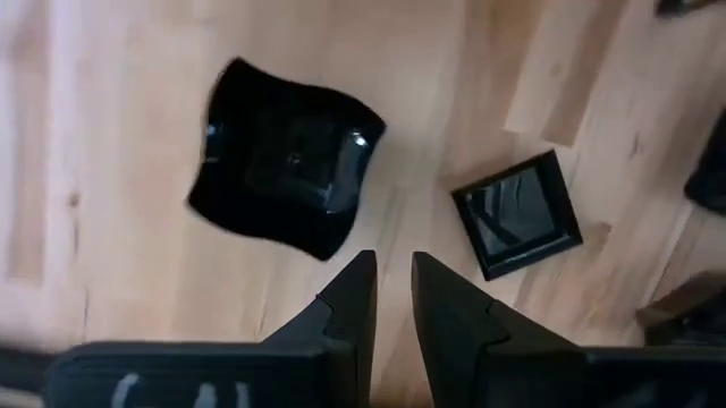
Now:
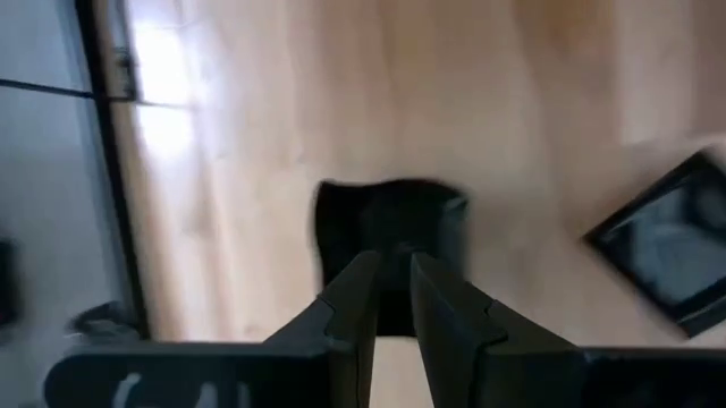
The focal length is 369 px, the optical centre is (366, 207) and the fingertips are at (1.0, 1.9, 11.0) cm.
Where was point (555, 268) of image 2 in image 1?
[421, 210]
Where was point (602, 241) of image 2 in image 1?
[465, 198]
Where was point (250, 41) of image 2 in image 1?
out of view
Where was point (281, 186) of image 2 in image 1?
[170, 43]
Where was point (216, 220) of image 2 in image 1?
[49, 49]
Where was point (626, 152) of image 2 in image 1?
[500, 135]
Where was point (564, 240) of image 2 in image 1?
[435, 190]
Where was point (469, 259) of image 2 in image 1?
[361, 190]
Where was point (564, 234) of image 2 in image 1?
[436, 185]
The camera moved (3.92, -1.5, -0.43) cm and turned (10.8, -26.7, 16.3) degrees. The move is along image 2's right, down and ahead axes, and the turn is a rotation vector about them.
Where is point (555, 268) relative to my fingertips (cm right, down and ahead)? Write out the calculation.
Same point in image 1: (421, 210)
Lens distortion: small
With the camera's turn undone = (421, 210) rotated by (-10.8, 26.7, -16.3) degrees = (636, 241)
Parallax in x = 636 - 555 = 81 px
Pixels from centre = 636 - 366 = 270 px
Depth = (focal length * move right - pixels from centre * move ahead) / parallax = (369 * 3.92 - 270 * (-0.43)) / 81 = (1446.48 - (-116.1)) / 81 = 1562.58 / 81 = 19.3 cm
Right of the camera ~ 10.0 cm
Down from the camera ~ 3.2 cm
Offset = (right, down, depth) - fingertips = (10.0, 3.2, 19.3) - (1.0, 1.9, 11.0) = (9.0, 1.3, 8.3) cm
Between the fingers? no
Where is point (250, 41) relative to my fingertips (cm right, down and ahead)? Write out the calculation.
Same point in image 1: out of view, so can't triangulate
Estimated depth ~ 25.4 cm
Right of the camera = (x - centre x) * depth / focal length = (250 - 366) * 25.4 / 369 = -8.0 cm
Down from the camera = (y - centre y) * depth / focal length = (41 - 207) * 25.4 / 369 = -11.4 cm
Offset = (right, down, depth) - fingertips = (-8.0, -11.4, 25.4) - (1.0, 1.9, 11.0) = (-9.0, -13.3, 14.4) cm
Between the fingers? no
